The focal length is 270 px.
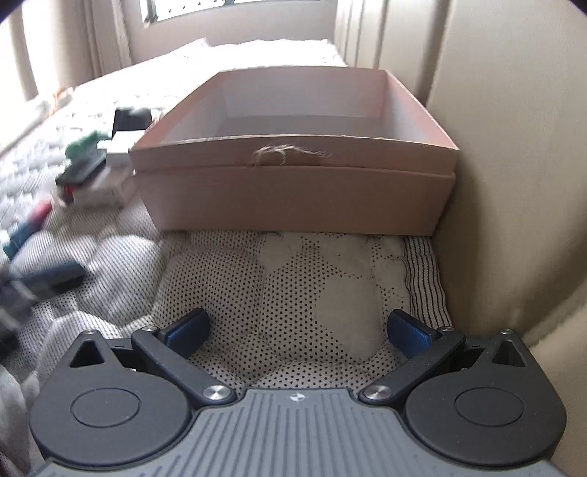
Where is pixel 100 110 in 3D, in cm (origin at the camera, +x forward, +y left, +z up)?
(46.7, 47.1, 32.7)

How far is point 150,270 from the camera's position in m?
0.168

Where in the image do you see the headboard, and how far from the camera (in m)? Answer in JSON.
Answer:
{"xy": [514, 146], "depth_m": 0.088}

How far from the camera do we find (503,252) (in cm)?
10.0

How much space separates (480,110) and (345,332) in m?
0.144

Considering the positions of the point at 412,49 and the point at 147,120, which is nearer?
the point at 412,49

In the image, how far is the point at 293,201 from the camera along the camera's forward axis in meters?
0.163

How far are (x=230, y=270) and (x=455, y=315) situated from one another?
0.452 ft

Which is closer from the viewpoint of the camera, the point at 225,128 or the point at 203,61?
the point at 225,128

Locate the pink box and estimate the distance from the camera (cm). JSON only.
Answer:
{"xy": [293, 191], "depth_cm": 15.7}

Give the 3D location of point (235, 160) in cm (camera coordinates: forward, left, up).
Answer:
(14.2, 3.4, 4.7)

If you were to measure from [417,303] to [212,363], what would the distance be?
120mm

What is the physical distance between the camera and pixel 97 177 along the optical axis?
0.207 meters

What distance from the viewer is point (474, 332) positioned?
116 mm

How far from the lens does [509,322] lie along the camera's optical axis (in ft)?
0.300

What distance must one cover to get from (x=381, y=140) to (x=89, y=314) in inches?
8.01

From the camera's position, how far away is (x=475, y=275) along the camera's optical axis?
122 mm

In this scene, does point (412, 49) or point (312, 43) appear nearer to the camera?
point (412, 49)

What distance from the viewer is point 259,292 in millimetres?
158
